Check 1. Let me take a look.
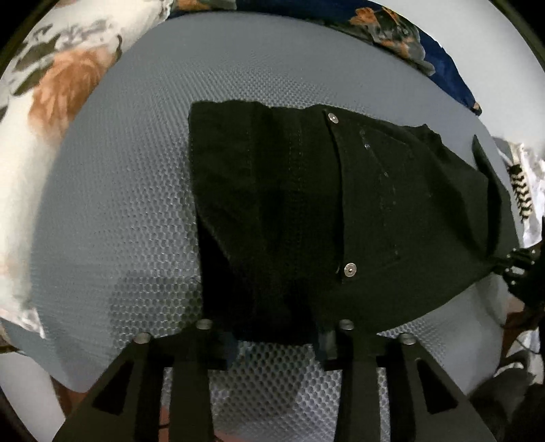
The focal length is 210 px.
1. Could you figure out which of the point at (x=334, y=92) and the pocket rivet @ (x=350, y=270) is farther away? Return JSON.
{"estimate": "point at (x=334, y=92)"}
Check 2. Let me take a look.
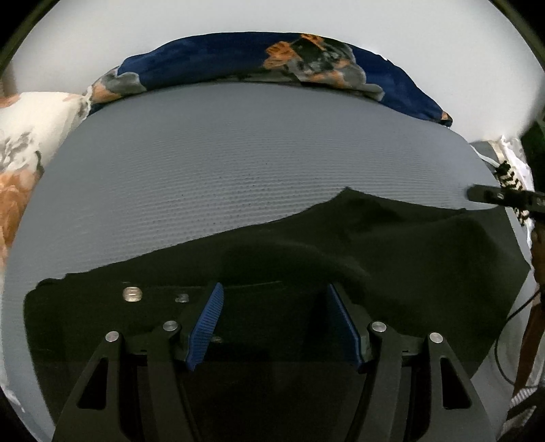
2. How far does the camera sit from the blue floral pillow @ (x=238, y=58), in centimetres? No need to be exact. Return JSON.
{"estimate_cm": 30}
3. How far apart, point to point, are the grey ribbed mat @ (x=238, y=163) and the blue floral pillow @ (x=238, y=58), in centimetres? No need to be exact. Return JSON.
{"estimate_cm": 27}
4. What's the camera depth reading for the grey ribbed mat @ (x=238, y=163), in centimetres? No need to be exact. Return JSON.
{"estimate_cm": 21}
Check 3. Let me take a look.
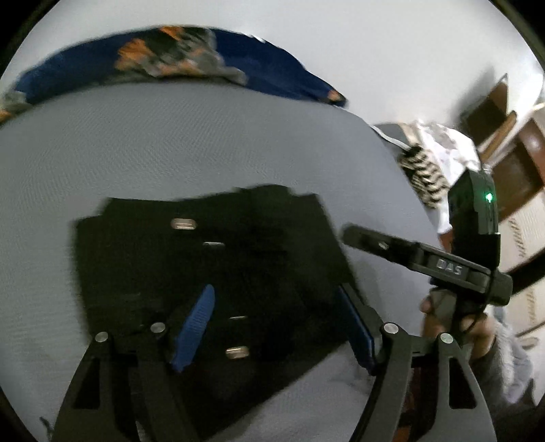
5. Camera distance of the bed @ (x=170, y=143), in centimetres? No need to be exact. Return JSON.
{"estimate_cm": 25}
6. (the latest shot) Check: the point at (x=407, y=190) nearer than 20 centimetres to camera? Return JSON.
{"estimate": false}
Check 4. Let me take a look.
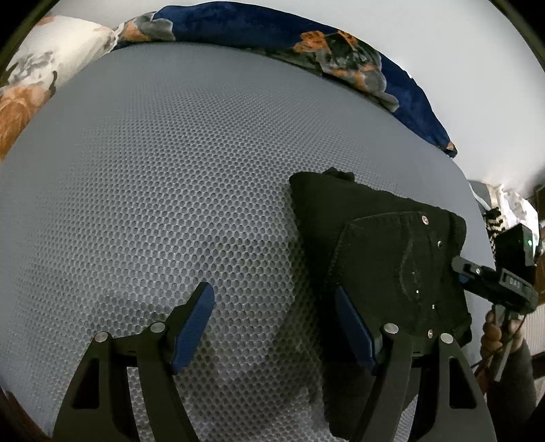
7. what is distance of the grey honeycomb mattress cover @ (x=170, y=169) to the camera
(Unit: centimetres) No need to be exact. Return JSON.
{"estimate_cm": 16}
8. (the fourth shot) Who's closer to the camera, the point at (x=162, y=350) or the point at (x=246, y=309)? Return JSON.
{"estimate": "point at (x=162, y=350)"}
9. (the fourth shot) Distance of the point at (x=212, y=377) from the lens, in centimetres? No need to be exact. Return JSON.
{"estimate_cm": 11}
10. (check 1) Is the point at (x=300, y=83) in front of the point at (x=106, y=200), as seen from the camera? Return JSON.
{"estimate": false}
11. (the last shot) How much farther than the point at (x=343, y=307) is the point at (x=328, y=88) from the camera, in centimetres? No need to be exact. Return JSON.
{"estimate_cm": 24}
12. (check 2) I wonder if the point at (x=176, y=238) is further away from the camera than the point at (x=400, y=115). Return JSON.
{"estimate": false}
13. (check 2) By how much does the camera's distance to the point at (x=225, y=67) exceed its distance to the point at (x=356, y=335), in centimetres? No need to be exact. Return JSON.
{"estimate_cm": 24}
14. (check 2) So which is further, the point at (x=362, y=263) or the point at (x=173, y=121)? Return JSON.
{"estimate": "point at (x=173, y=121)"}
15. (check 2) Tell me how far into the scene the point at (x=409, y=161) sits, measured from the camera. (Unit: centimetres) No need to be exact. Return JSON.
{"estimate_cm": 27}
